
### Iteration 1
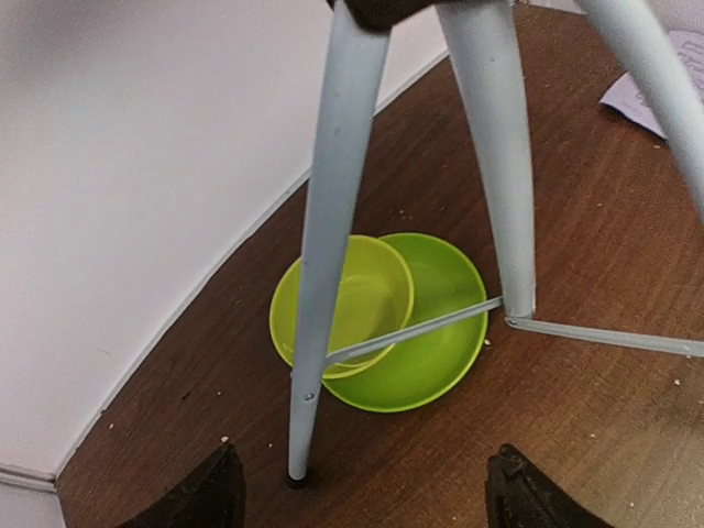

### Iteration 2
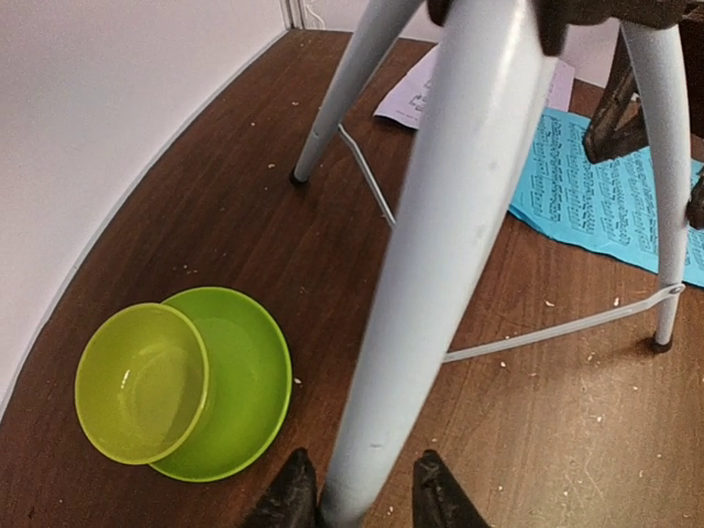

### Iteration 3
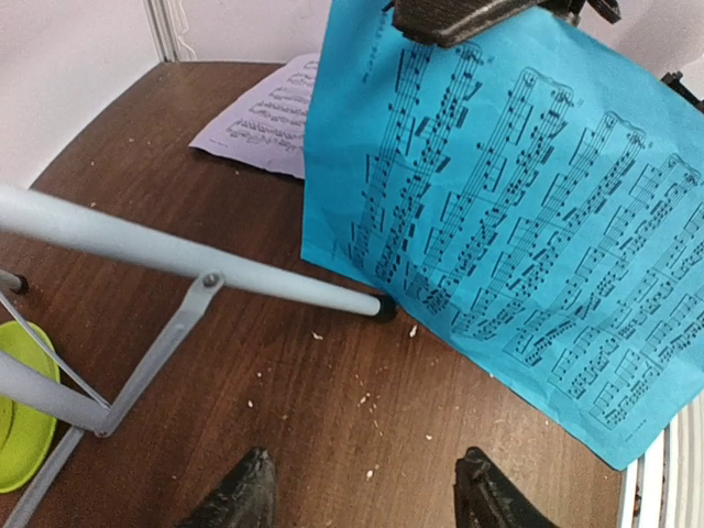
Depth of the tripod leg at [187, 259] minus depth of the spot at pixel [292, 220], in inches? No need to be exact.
Approximately -8 inches
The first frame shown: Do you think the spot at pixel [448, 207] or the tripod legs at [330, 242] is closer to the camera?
The tripod legs at [330, 242]
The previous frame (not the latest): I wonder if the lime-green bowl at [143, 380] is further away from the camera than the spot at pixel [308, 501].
Yep
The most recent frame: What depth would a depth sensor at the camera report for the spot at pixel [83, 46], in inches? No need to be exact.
Approximately 15 inches
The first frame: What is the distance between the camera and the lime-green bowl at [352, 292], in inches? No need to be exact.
Approximately 12 inches
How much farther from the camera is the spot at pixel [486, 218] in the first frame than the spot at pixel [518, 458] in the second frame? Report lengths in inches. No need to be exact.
4 inches
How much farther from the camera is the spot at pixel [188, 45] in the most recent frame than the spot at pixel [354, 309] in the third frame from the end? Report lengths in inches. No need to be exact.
10 inches
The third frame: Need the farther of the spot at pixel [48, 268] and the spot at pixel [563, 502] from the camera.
The spot at pixel [48, 268]
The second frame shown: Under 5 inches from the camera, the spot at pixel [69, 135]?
Nope
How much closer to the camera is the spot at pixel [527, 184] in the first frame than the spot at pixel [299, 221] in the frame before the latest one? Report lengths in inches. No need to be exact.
8 inches
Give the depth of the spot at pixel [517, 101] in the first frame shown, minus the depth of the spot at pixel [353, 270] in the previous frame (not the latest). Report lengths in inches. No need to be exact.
-8 inches
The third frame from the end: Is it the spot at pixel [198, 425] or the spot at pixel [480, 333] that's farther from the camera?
The spot at pixel [198, 425]
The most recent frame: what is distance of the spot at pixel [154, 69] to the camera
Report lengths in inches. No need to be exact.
Approximately 20 inches
